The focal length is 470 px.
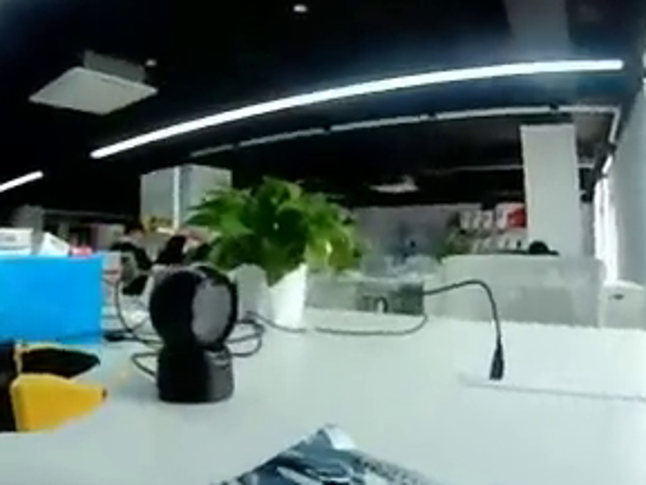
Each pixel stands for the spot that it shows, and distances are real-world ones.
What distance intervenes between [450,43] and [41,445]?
13.211 ft

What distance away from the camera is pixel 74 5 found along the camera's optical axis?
9.022 feet

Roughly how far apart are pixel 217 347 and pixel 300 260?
1.578 feet

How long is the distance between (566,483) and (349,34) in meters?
3.780

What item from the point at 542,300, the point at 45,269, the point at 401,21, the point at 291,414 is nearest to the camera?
the point at 291,414

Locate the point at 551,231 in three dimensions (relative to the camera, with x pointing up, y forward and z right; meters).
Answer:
(0.177, 5.010, 2.631)

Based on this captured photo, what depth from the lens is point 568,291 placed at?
3.543 feet

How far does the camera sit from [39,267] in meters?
0.628

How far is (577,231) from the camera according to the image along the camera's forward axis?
16.219 feet

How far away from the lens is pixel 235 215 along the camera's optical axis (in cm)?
92.3

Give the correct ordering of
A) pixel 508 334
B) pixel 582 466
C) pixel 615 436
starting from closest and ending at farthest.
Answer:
pixel 582 466, pixel 615 436, pixel 508 334

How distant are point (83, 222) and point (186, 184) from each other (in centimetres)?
141.2

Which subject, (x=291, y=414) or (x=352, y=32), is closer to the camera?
(x=291, y=414)

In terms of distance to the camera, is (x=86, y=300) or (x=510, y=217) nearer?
(x=86, y=300)

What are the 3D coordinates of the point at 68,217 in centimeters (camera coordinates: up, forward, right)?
(36.5, 537.6, -318.2)

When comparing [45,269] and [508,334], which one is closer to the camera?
[45,269]

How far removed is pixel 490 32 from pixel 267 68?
6.498 ft

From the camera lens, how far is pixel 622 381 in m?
0.497

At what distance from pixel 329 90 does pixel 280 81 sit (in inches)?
18.53

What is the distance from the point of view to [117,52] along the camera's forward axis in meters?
3.520

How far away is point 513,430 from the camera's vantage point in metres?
0.367

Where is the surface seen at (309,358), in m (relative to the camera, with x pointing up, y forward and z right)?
(-0.164, 0.661, -0.017)

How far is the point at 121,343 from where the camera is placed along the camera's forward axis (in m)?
0.730
